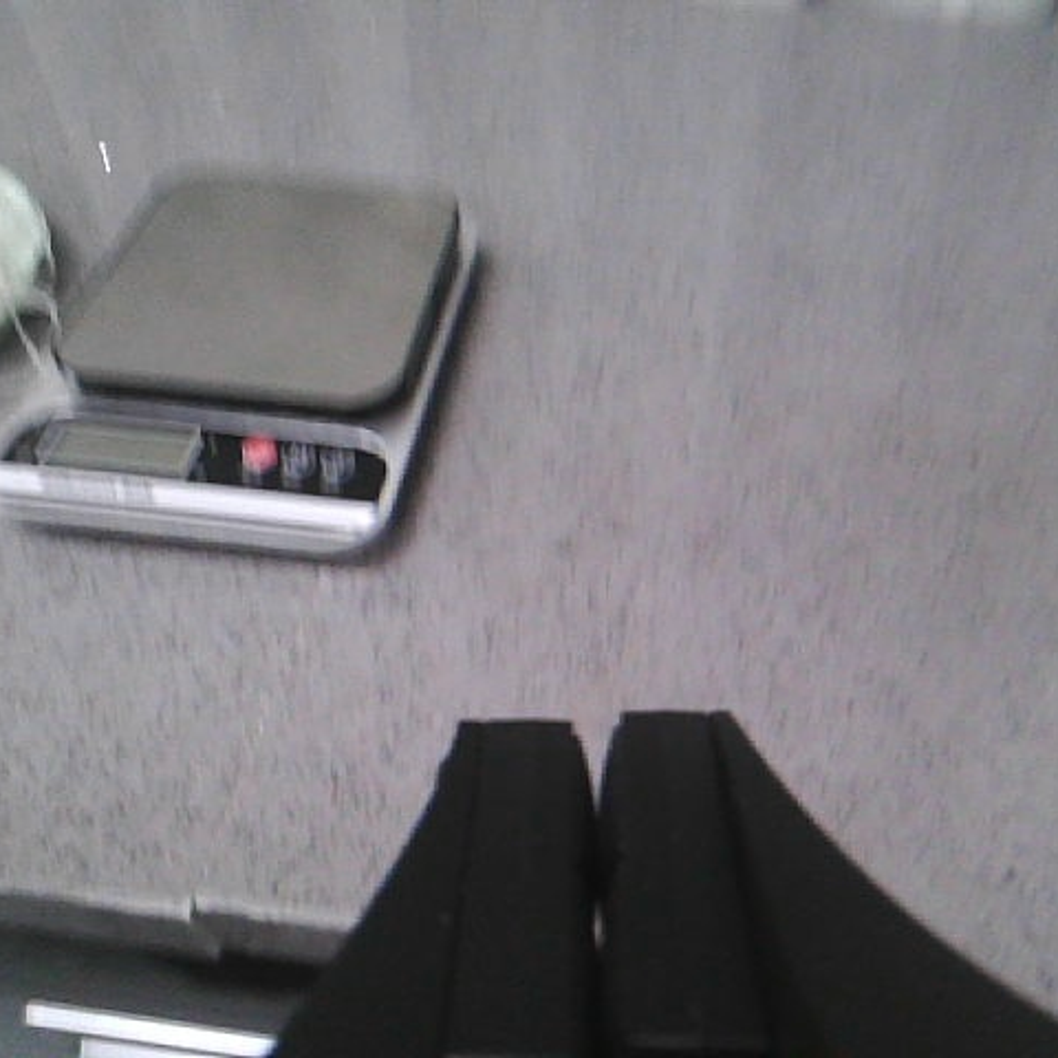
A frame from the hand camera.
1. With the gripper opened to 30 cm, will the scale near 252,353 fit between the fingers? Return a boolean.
True
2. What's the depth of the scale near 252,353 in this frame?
Roughly 41.2 cm.
